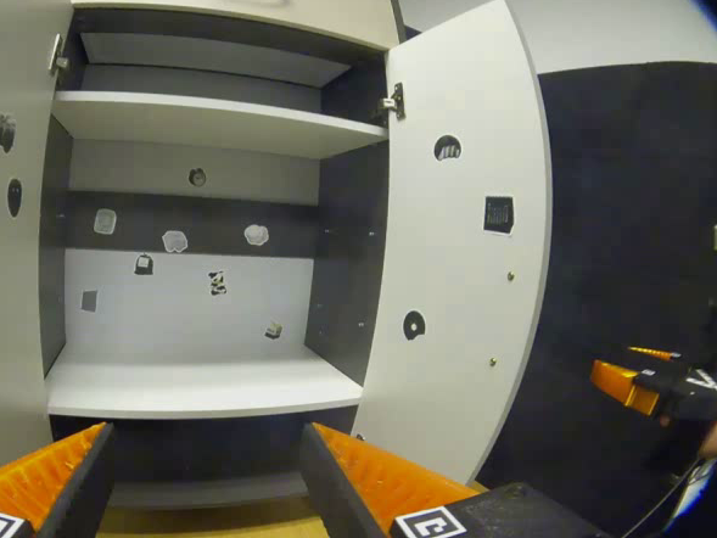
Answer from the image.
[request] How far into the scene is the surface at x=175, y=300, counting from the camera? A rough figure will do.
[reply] The surface at x=175, y=300 lies at roughly 65 centimetres from the camera.
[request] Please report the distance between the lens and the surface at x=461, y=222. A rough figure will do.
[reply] The estimated depth of the surface at x=461, y=222 from the camera is 42 centimetres.
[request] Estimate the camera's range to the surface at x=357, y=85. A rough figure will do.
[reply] Looking through the camera, the surface at x=357, y=85 is about 60 centimetres away.
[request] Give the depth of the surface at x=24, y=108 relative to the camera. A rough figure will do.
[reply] The depth of the surface at x=24, y=108 is 22 centimetres.
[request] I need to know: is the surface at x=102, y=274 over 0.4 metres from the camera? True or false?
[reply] true
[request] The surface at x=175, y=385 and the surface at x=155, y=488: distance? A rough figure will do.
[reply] Straight-line distance, the surface at x=175, y=385 to the surface at x=155, y=488: 21 centimetres.
